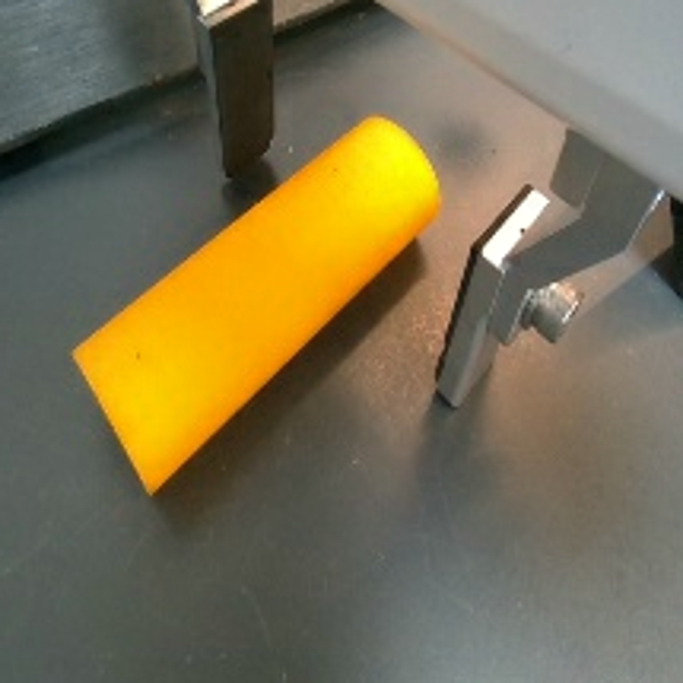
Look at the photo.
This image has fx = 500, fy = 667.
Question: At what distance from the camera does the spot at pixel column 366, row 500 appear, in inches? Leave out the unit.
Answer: 4.6

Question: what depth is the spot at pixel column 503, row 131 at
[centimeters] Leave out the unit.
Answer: 18.6

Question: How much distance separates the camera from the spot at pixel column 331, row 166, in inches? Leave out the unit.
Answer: 5.4

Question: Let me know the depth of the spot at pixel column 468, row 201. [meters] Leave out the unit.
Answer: 0.167

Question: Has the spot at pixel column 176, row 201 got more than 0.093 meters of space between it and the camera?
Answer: yes

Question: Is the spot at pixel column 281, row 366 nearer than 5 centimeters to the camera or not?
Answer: no

